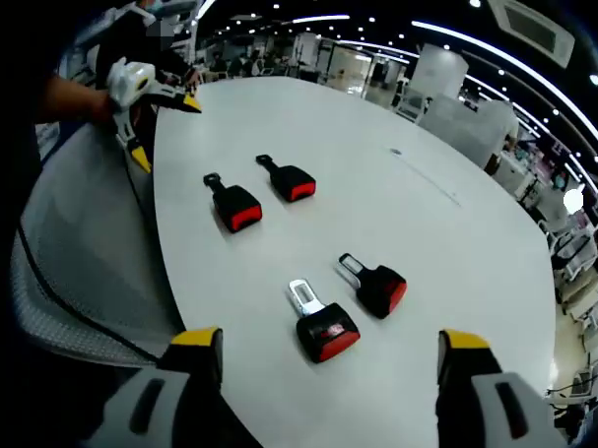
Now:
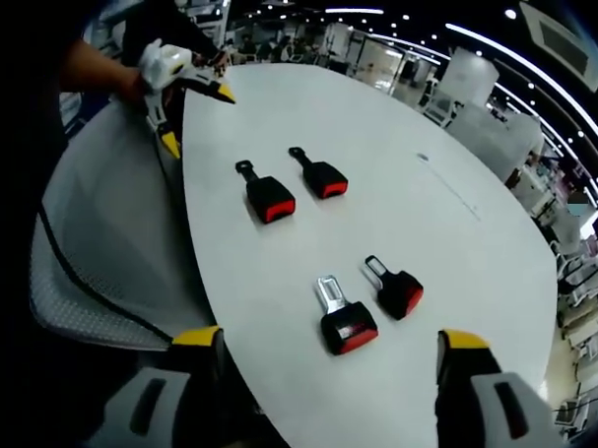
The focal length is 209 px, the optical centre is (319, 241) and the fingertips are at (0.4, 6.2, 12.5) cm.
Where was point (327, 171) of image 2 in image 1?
[294, 174]
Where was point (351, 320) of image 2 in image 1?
[328, 323]
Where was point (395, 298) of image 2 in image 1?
[375, 296]
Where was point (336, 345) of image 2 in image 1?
[315, 351]
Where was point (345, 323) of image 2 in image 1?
[322, 327]
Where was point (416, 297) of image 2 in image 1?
[399, 292]
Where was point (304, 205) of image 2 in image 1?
[273, 210]
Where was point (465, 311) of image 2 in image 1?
[455, 304]
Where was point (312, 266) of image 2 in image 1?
[284, 271]
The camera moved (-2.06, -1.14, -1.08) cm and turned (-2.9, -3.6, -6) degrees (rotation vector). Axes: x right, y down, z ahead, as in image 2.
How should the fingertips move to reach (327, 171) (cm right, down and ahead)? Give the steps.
Match in image 1: (294, 174)
Lens distortion: too large to triangulate
Estimated depth ≈ 32.5 cm
Right of the camera ≈ 1.3 cm
Down from the camera ≈ -11.3 cm
From the fingertips = (right, down, depth) - fingertips = (1.3, -11.3, 32.5) - (0.4, 6.2, 12.5) = (0.9, -17.5, 20.0) cm
Would closing now pinch that exact spot? no
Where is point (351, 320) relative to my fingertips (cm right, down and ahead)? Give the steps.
Match in image 1: (328, 323)
Lens distortion: too large to triangulate
Estimated depth ≈ 19.9 cm
Right of the camera ≈ 3.3 cm
Down from the camera ≈ 8.0 cm
From the fingertips = (right, down, depth) - fingertips = (3.3, 8.0, 19.9) - (0.4, 6.2, 12.5) = (2.9, 1.8, 7.4) cm
Would closing now pinch that exact spot? no
